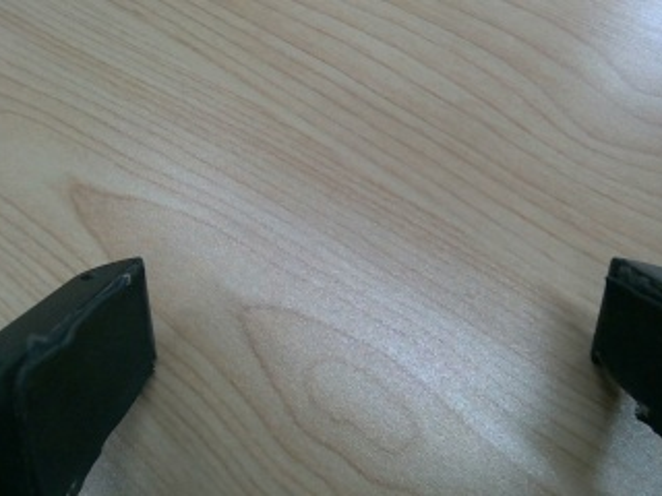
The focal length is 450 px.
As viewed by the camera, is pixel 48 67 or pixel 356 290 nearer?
pixel 356 290

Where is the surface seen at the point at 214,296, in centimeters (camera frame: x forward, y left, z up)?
(10.2, 2.7, -1.1)

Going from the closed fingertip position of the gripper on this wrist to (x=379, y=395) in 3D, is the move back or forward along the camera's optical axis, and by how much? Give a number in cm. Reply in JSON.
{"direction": "back", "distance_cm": 2.0}

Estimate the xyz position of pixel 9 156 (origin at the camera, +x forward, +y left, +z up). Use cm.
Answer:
(12.1, 8.7, 2.5)

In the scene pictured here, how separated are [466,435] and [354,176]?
2.58 inches

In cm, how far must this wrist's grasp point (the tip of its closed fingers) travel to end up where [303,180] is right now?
2.9

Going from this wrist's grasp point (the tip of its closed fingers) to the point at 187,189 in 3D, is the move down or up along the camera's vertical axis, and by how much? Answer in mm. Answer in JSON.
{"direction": "up", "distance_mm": 22}

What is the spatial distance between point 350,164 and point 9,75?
4.22 inches

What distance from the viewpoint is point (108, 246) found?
108 mm

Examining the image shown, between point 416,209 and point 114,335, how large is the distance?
0.239 feet

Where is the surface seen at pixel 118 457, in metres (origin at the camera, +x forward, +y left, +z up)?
(0.087, 0.041, -0.041)

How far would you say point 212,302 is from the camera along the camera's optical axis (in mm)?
101

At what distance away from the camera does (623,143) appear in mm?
121

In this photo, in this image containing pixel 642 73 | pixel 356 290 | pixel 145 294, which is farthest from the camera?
pixel 642 73

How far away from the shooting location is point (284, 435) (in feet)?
0.293

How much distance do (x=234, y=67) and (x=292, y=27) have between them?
0.024 meters

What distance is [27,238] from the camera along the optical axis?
10.9 centimetres

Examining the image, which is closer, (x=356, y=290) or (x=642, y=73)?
(x=356, y=290)

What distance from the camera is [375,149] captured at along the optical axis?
0.396ft

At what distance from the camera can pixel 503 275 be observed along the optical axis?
0.104m

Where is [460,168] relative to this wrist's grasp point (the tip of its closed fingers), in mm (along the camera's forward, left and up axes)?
(5, -25, 27)

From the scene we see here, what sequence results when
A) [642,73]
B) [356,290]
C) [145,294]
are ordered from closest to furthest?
[145,294] < [356,290] < [642,73]

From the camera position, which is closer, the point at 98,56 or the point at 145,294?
the point at 145,294

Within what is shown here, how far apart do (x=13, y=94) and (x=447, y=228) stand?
0.130 m

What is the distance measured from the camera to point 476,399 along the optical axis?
9.2 cm

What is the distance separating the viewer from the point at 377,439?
0.089m
